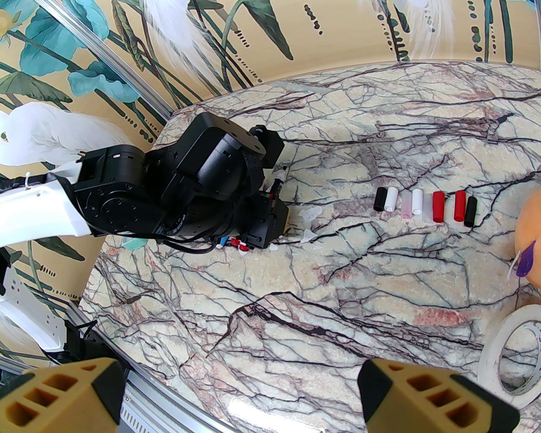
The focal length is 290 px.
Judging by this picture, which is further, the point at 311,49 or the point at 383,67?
the point at 311,49

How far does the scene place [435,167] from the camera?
1.067 feet

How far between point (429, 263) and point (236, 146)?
0.847 feet

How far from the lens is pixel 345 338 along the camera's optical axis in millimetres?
298

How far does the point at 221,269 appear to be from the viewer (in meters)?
0.456

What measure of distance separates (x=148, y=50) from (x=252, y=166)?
2.317 ft

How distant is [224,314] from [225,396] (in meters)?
0.126

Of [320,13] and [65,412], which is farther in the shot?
[320,13]

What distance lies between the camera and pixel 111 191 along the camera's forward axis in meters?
0.210

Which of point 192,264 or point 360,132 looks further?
point 192,264

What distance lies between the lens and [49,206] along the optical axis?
203 millimetres

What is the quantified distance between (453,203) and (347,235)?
15.9 cm

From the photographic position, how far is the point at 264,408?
302mm

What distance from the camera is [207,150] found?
0.769 ft

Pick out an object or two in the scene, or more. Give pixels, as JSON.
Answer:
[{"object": "tape roll", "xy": [513, 355]}]

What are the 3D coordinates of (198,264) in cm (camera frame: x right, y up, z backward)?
(-8.0, -7.9, -49.2)

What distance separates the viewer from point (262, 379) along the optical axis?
32.6 centimetres

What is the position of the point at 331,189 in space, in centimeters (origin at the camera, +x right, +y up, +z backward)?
(13.2, 4.4, -41.2)
